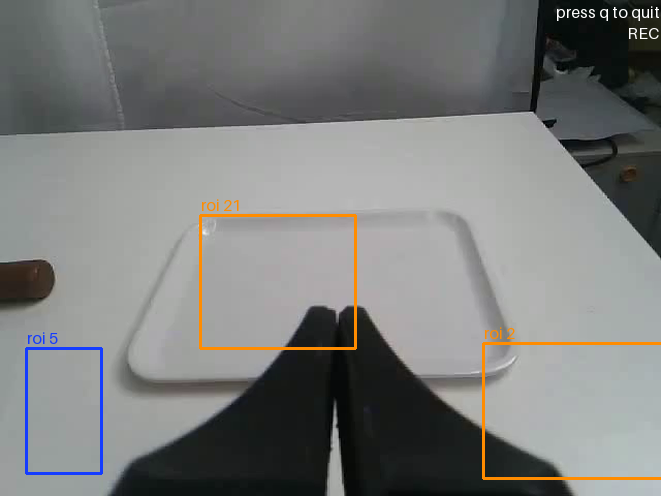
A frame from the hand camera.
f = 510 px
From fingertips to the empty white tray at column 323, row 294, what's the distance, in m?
0.284m.
